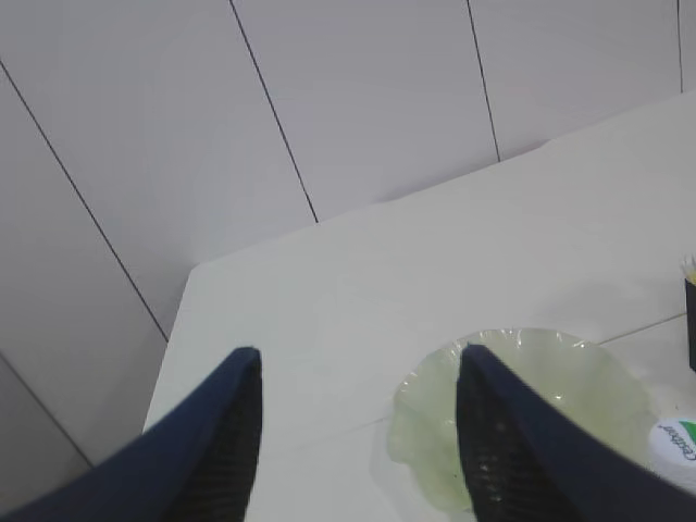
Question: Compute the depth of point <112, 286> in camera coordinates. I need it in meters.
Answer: Close to 1.107 m.

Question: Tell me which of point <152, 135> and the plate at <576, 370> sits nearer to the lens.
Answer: Going with the plate at <576, 370>.

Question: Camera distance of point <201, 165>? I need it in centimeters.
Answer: Its depth is about 101.8 cm.

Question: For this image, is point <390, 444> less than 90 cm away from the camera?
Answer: yes

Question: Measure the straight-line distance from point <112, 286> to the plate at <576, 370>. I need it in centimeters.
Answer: About 92.1 cm apart.

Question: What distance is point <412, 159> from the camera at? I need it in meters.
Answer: The camera is 1.081 m from point <412, 159>.

